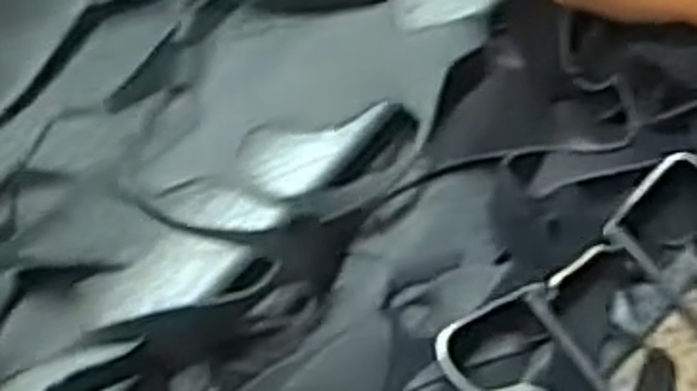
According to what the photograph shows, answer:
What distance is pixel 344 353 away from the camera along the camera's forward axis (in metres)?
0.474

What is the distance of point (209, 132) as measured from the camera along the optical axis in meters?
0.461

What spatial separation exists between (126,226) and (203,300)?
0.043m

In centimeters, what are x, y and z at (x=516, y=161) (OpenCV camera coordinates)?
(7.3, -1.5, 47.3)

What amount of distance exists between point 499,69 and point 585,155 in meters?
0.061

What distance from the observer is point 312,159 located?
461 millimetres

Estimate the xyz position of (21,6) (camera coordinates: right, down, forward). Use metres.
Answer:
(-0.132, -0.077, 0.458)

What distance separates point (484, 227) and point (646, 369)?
3.65 inches

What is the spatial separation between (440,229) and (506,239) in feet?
0.108

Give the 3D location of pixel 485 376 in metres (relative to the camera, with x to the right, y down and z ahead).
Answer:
(0.058, 0.076, 0.461)

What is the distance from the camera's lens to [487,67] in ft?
1.634

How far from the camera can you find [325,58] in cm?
46.6

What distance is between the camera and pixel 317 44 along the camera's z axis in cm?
46.6

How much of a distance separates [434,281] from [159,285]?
118mm

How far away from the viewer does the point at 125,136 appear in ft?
1.496

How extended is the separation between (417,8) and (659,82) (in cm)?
10.8

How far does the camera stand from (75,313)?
1.467 feet

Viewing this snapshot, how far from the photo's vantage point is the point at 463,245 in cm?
48.5
